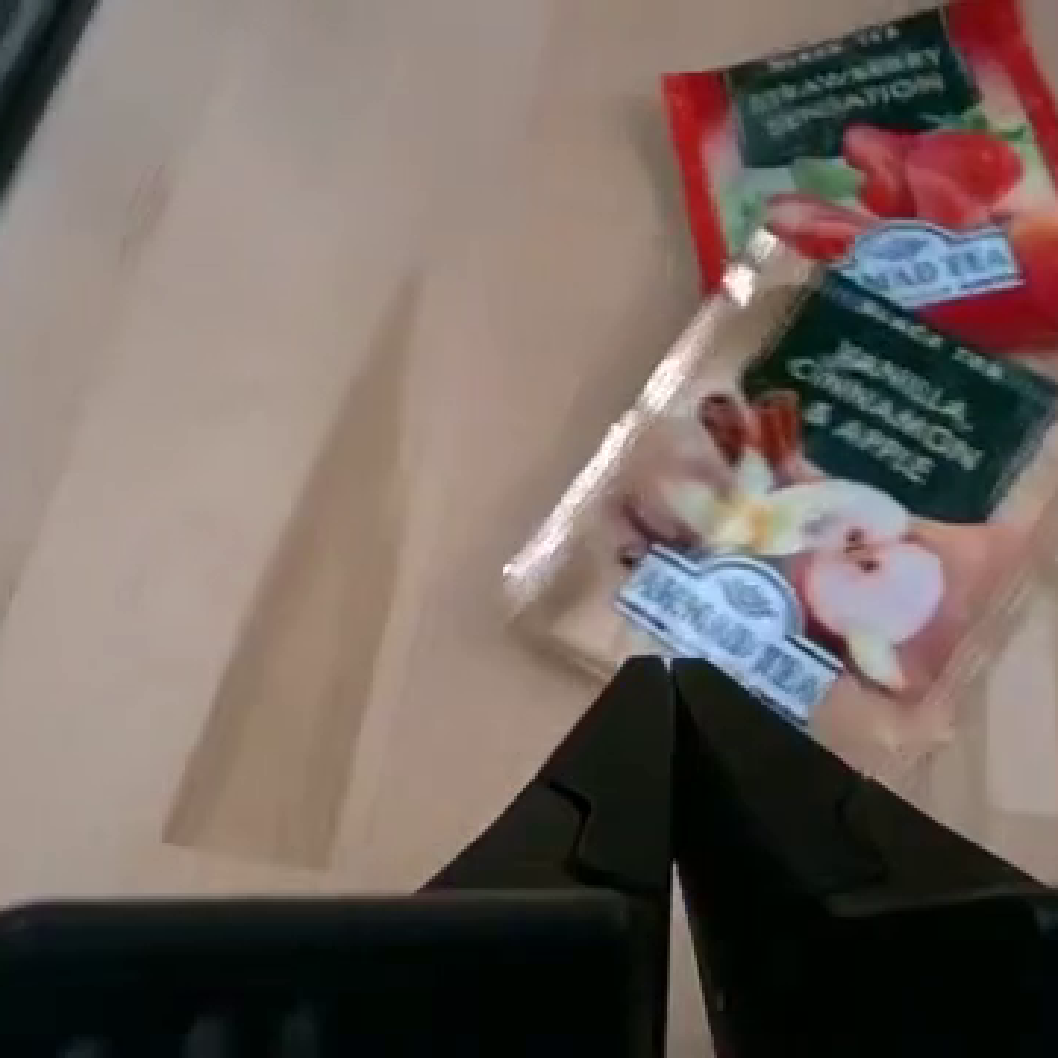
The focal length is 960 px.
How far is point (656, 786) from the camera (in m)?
0.073
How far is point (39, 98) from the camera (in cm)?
25.3
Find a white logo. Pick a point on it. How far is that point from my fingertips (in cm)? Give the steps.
Where the fingertips would meet: pixel (683, 693), depth: about 10.9 cm
White logo: pixel (930, 265), depth: about 15.6 cm
Forward = object depth - fingertip depth = 15.6 - 10.9 = 4.7 cm
Right of the fingertips: about 4.5 cm
Down from the fingertips: about -6.2 cm
Total distance = sqrt(forward^2 + right^2 + down^2) = sqrt(4.7^2 + 4.5^2 + (-6.2)^2) = 9.0 cm
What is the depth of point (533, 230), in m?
0.188
